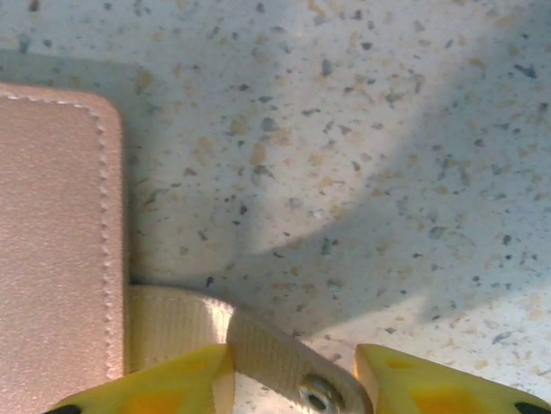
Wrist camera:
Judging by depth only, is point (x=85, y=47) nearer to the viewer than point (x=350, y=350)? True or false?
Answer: True.
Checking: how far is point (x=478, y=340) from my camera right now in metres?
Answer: Point (x=478, y=340) sits about 0.098 m away.
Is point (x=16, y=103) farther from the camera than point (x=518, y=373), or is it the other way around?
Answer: Farther: point (x=518, y=373)
